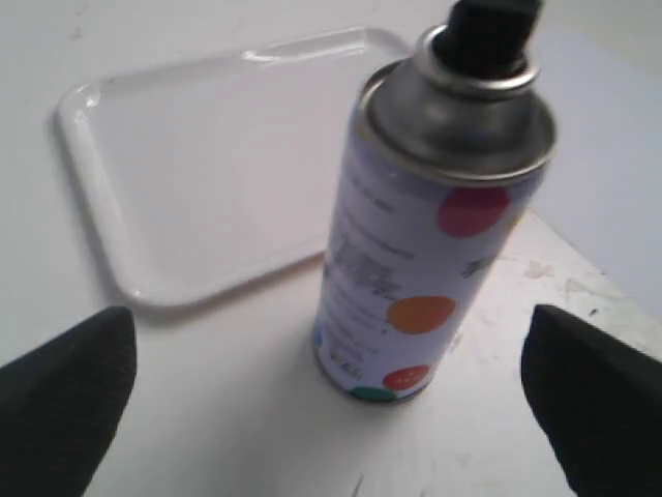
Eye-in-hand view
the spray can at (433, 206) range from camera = 134 millimetres
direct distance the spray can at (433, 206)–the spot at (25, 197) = 242 millimetres
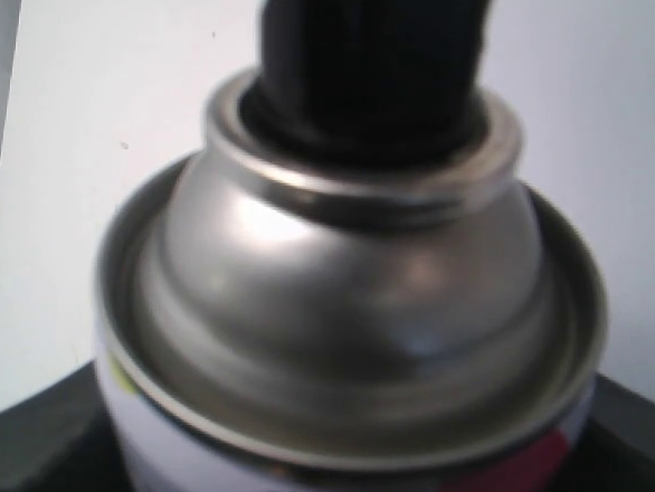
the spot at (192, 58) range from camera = 228 millimetres
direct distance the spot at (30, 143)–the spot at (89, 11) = 100 millimetres
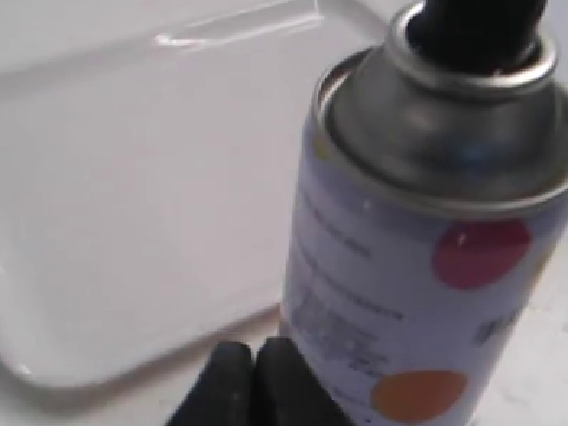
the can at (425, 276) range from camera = 143 millimetres
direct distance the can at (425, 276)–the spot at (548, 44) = 50 millimetres
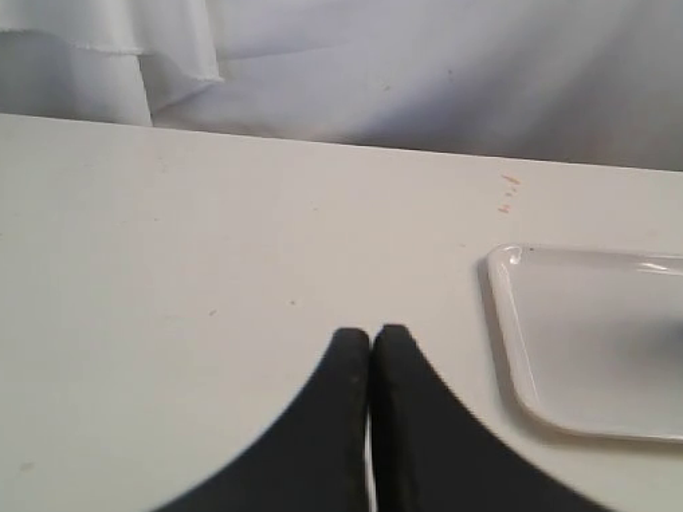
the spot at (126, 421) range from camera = 367 millimetres
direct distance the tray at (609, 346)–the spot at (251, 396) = 229 millimetres
